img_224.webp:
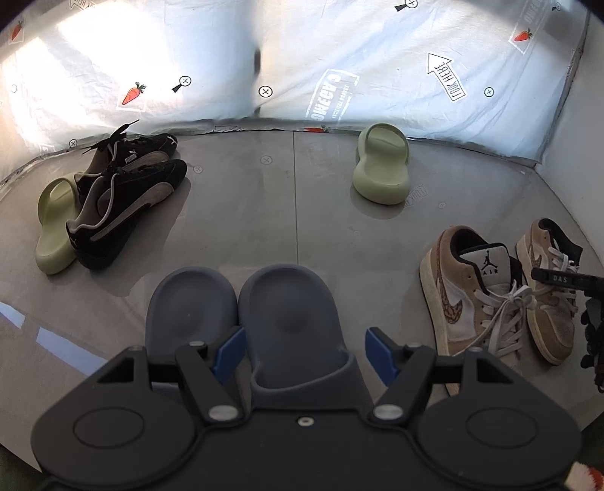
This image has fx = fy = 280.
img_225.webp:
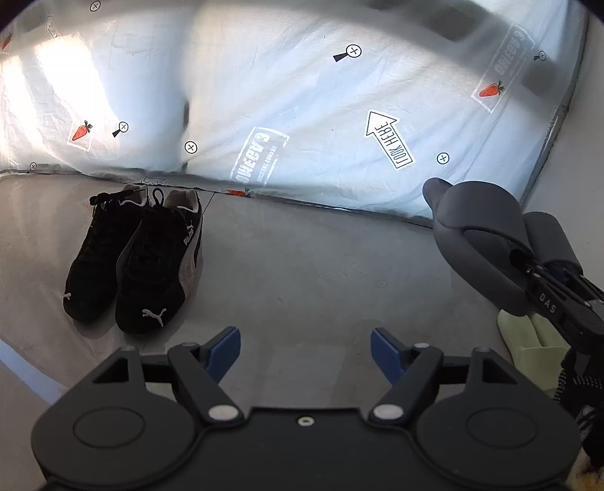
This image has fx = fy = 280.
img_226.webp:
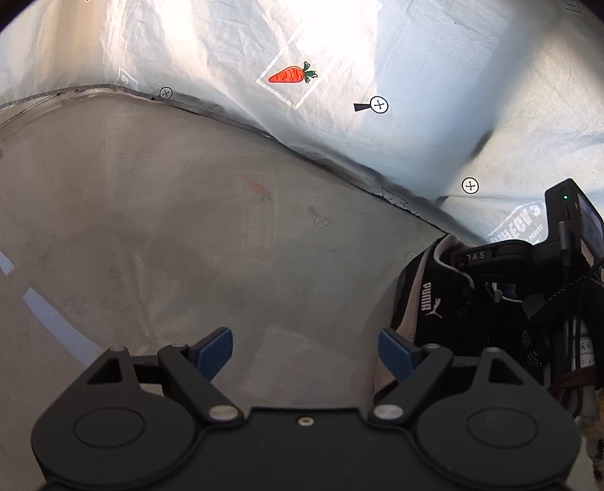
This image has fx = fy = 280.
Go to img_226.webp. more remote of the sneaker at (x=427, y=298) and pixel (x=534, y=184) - pixel (x=534, y=184)
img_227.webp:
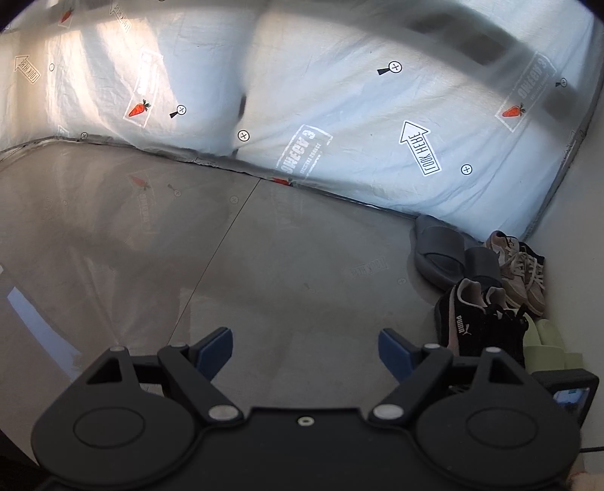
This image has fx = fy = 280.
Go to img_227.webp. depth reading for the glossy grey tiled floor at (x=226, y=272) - 0.418 m
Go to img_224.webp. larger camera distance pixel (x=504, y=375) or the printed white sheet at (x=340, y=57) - the printed white sheet at (x=340, y=57)
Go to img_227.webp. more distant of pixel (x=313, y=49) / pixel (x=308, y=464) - pixel (x=313, y=49)
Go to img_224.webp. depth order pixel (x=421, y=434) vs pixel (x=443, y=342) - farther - pixel (x=443, y=342)
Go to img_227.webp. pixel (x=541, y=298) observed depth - 0.535 m
